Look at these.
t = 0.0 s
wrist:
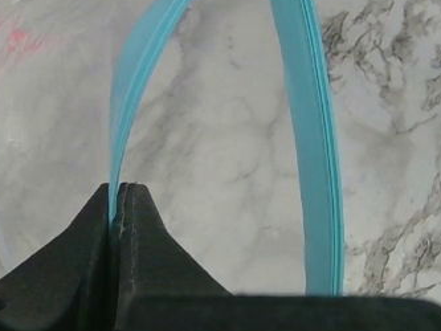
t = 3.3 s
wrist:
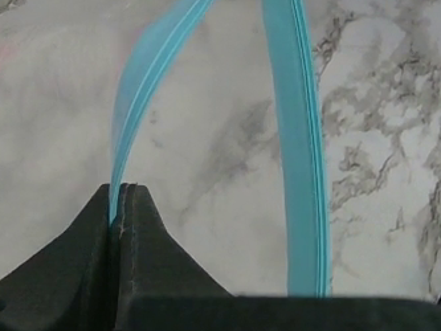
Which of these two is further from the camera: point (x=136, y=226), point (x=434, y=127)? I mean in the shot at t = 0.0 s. point (x=434, y=127)
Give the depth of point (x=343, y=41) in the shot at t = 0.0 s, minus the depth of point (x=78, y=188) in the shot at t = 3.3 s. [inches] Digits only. 2.8
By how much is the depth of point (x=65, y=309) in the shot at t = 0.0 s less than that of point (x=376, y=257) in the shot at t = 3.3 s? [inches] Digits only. 16.0
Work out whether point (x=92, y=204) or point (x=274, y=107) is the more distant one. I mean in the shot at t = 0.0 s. point (x=274, y=107)
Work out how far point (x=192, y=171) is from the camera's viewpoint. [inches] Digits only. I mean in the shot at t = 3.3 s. 16.9
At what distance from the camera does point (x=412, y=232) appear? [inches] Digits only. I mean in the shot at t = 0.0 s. 16.5
